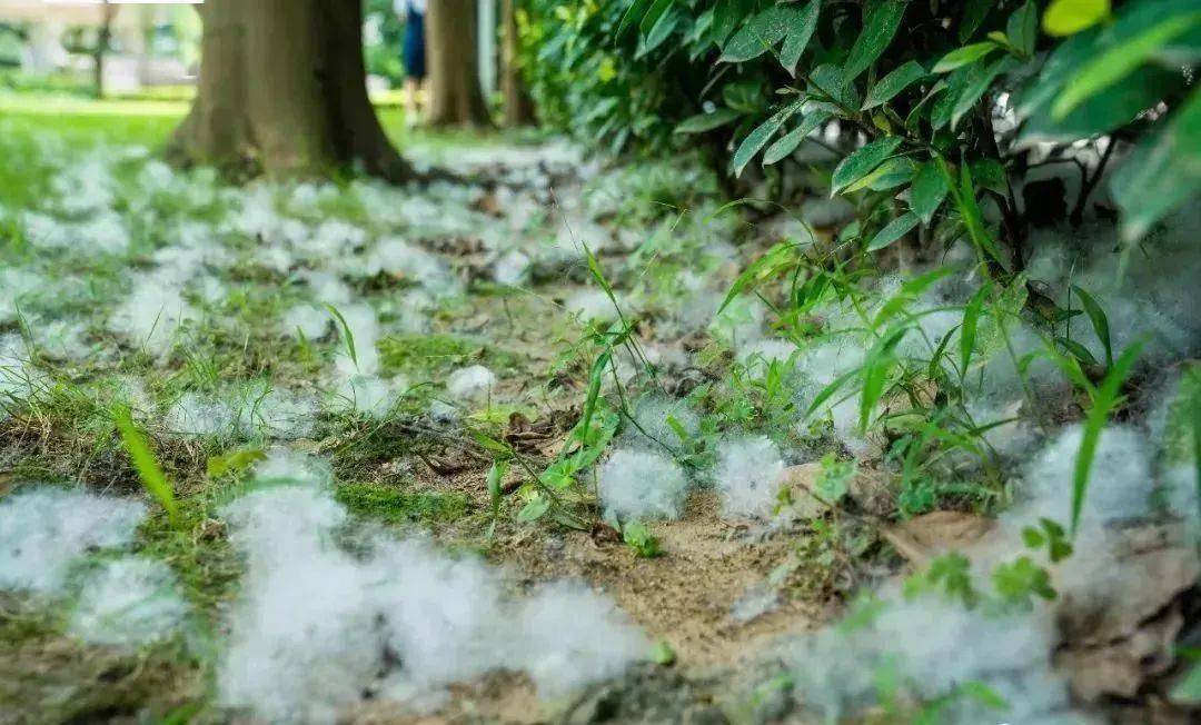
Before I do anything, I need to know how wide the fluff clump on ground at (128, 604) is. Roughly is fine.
4 cm
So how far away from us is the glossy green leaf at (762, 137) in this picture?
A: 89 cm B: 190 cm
A
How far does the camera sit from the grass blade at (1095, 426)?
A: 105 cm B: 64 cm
B
